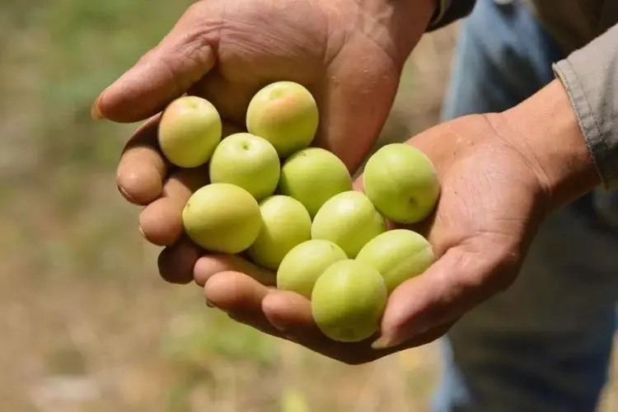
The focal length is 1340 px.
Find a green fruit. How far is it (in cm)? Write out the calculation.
Pixel: (348, 301)
Endpoints: (339, 341), (358, 261)
Apparent span = sqrt((358 - 339)**2 + (341 - 261)**2) = 82 px
Real span ~ 4.0 cm
Depth = focal length * real span / apparent span = 1340 * 4.0 / 82 = 65.4 cm
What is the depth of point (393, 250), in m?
0.681
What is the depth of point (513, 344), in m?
0.906
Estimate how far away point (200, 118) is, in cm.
73.8
